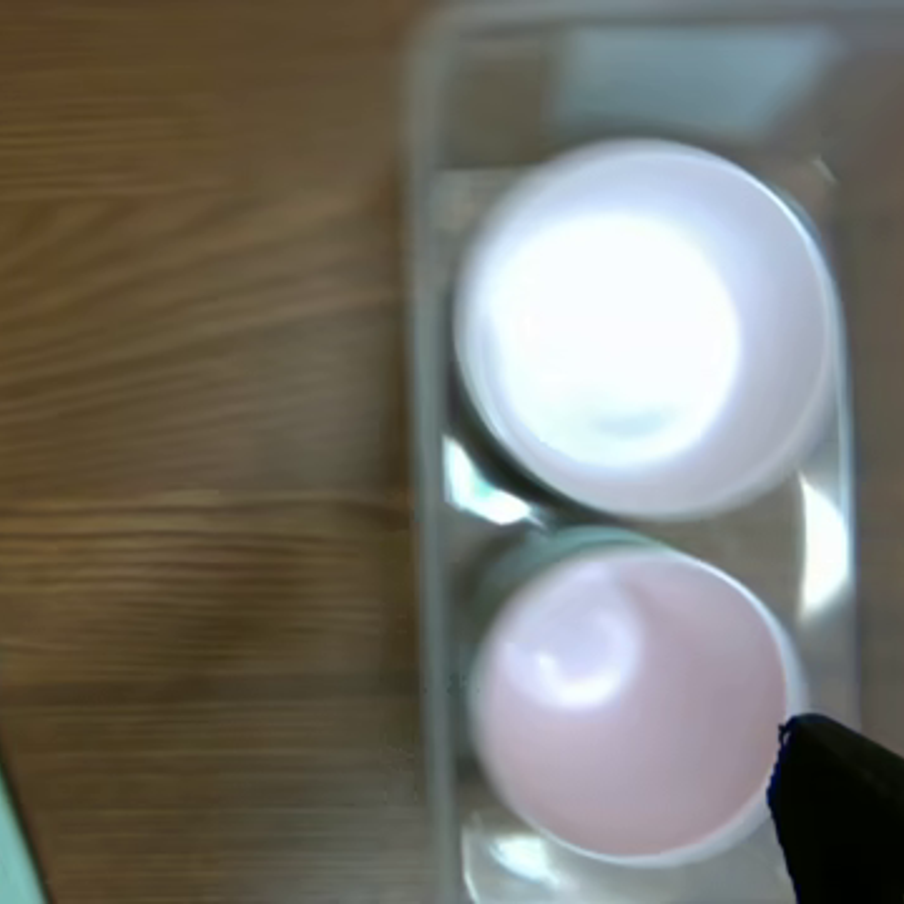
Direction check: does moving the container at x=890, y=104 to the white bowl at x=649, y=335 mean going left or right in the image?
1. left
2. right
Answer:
1. left
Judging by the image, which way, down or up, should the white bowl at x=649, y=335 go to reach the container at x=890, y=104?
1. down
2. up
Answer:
2. up
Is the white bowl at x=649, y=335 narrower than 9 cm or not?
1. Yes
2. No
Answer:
2. No
